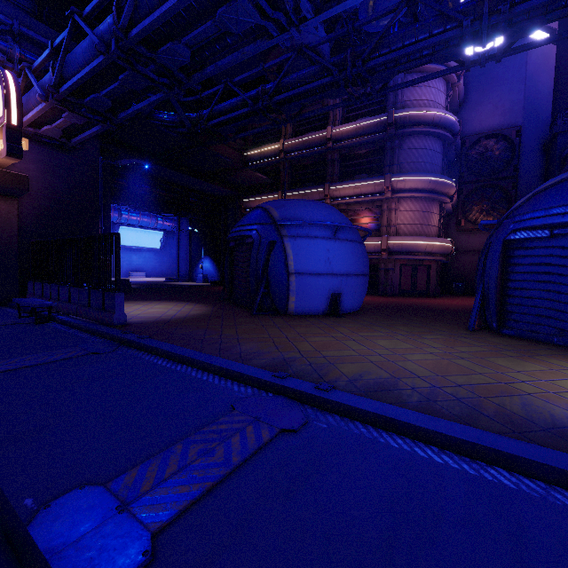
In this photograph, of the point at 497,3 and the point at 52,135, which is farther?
the point at 52,135

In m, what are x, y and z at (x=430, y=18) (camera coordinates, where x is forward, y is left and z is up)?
(10.94, -5.66, 10.24)

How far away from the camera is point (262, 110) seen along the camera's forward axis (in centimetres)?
1702

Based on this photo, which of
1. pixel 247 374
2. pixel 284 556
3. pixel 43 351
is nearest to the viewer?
pixel 284 556

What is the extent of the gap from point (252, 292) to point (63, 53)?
11.1 m

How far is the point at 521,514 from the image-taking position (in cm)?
236

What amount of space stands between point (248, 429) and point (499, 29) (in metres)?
16.2

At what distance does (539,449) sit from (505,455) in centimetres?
42

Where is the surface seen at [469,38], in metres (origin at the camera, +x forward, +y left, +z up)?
(10.74, -7.03, 9.28)

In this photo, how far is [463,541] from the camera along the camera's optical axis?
6.90ft

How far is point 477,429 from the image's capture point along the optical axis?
3.36m

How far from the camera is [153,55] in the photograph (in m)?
8.91

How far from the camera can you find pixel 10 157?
1105 centimetres

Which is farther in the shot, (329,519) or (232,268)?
(232,268)

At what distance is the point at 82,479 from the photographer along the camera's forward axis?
2596mm

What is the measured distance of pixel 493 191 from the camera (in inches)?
976

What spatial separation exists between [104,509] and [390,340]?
7.09 metres

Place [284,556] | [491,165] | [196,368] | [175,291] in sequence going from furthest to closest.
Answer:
[491,165] > [175,291] > [196,368] > [284,556]

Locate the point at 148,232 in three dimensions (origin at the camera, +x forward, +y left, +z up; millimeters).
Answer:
(41781, 19911, 7508)

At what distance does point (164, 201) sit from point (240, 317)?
21.3 metres

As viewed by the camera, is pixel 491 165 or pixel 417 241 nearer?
pixel 417 241

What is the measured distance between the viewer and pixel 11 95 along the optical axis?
10.9 m

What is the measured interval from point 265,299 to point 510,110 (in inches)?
1128
